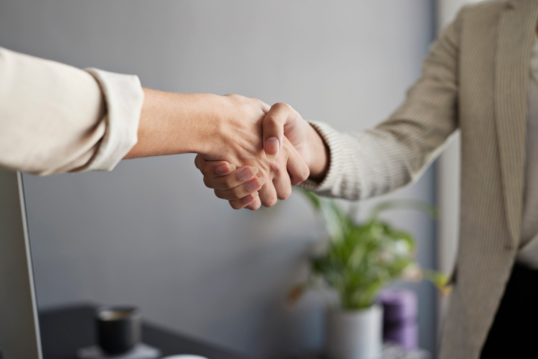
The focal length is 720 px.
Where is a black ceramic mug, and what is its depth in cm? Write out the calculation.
Position in the image: (118, 328)
Edge pixels: (116, 354), (119, 306)
Apparent span = sqrt((119 - 116)**2 + (354 - 306)**2) = 48 px
True span ~ 9.0 cm
Depth = focal length * true span / apparent span = 720 * 9.0 / 48 = 135.0 cm
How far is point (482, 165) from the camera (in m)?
1.32
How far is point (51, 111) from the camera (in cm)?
81.1
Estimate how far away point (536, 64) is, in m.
1.28
